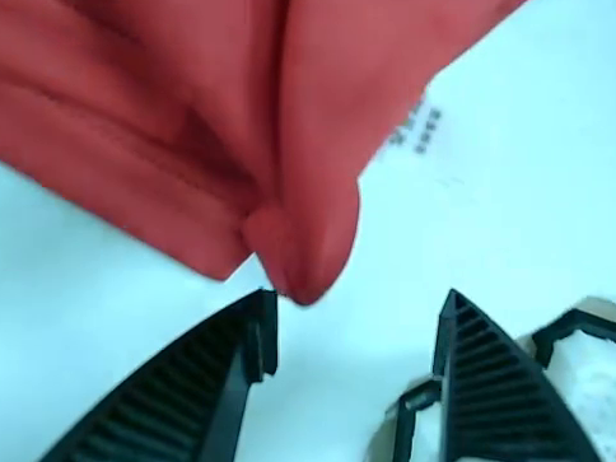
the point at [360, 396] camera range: 210 millimeters.
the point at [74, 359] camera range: 174 millimeters.
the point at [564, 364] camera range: 205 millimeters.
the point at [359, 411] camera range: 215 millimeters.
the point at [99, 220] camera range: 148 millimeters.
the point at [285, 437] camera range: 216 millimeters.
